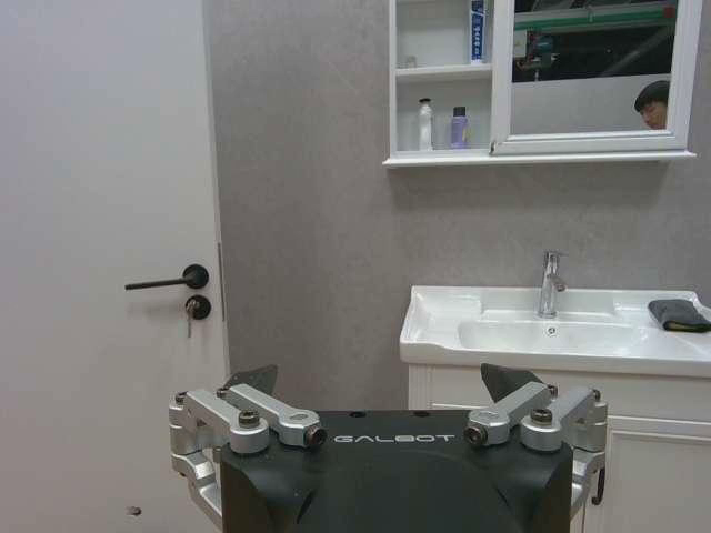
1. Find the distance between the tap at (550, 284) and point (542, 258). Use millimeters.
around 107 mm
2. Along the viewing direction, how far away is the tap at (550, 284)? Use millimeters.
around 1236 mm
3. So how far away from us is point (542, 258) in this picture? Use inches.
around 51.5 in
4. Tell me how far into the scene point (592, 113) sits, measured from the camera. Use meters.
around 1.148 m
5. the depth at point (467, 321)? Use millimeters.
around 1245 mm
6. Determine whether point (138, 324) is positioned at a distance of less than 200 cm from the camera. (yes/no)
yes
